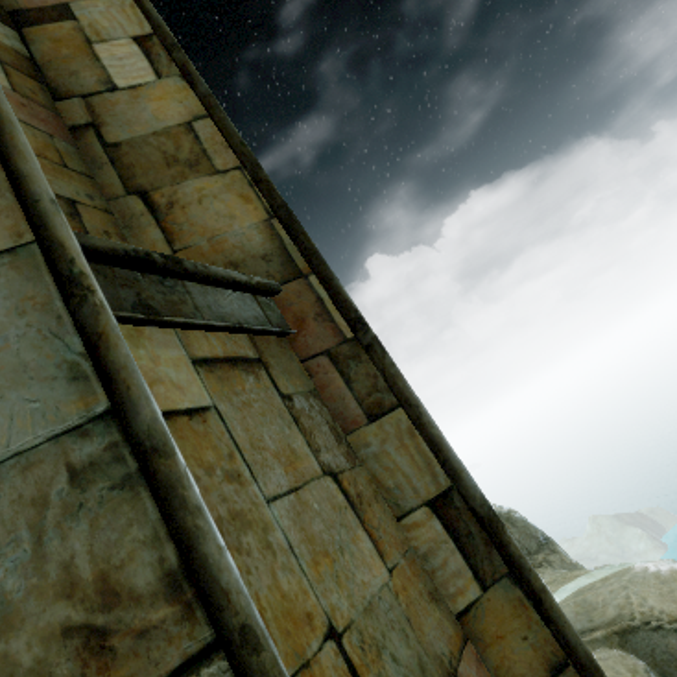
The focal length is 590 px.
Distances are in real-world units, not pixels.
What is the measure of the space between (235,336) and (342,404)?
2.30 ft

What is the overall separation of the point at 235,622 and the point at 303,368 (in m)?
1.77

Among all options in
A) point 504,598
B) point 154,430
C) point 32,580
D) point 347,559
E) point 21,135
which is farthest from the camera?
point 504,598

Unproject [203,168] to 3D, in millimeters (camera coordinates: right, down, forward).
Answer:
(-799, -1003, 3328)

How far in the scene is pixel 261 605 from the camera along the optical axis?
1.68 meters

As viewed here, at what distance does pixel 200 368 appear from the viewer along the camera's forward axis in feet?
7.02

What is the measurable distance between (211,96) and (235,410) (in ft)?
7.38

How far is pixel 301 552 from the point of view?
200 centimetres

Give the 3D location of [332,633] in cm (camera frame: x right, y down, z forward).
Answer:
(-3, 88, 188)

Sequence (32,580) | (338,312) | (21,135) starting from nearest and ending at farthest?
(32,580) < (21,135) < (338,312)

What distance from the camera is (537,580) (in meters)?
2.80

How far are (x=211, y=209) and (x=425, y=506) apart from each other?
189cm

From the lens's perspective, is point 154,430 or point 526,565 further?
point 526,565

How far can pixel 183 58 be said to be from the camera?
3580 millimetres

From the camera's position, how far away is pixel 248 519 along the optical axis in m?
1.86

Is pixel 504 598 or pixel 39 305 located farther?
pixel 504 598

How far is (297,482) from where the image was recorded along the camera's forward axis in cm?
225

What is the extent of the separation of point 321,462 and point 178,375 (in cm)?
80

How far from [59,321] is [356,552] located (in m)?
1.43

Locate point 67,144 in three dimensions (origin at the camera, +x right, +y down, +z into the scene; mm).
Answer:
(-1508, -1075, 3046)

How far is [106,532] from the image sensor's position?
4.18 ft

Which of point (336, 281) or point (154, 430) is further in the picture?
point (336, 281)

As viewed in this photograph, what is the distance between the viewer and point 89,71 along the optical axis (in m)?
3.40
